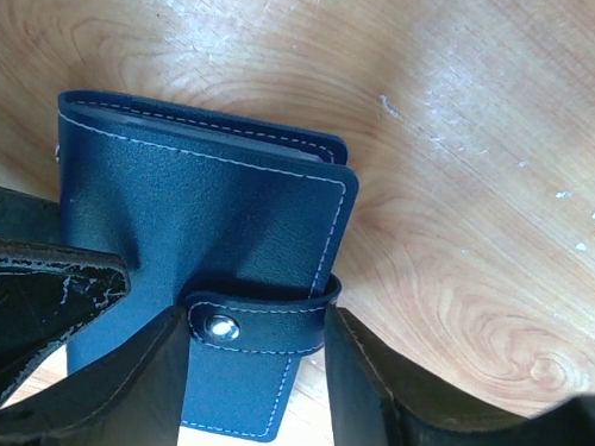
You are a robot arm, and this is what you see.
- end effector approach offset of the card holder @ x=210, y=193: 1.2 cm
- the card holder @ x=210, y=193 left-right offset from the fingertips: 0.5 cm left
